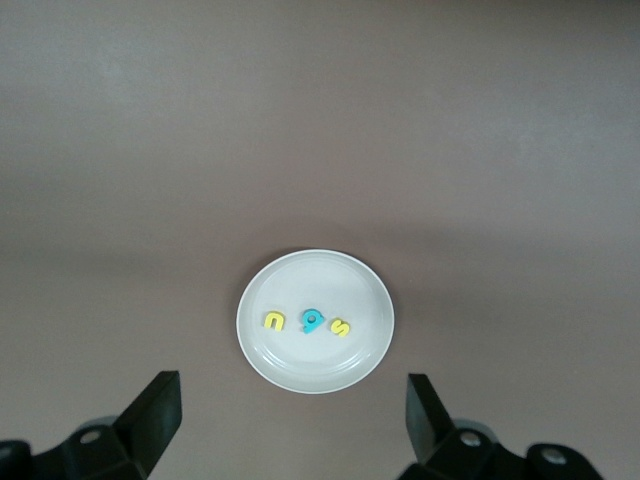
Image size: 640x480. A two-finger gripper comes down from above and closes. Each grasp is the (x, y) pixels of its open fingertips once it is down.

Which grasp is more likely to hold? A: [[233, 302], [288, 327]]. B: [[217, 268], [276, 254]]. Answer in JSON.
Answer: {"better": "A", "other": "finger_hits_object"}

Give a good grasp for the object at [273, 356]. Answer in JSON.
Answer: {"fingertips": [[231, 325], [292, 321]]}

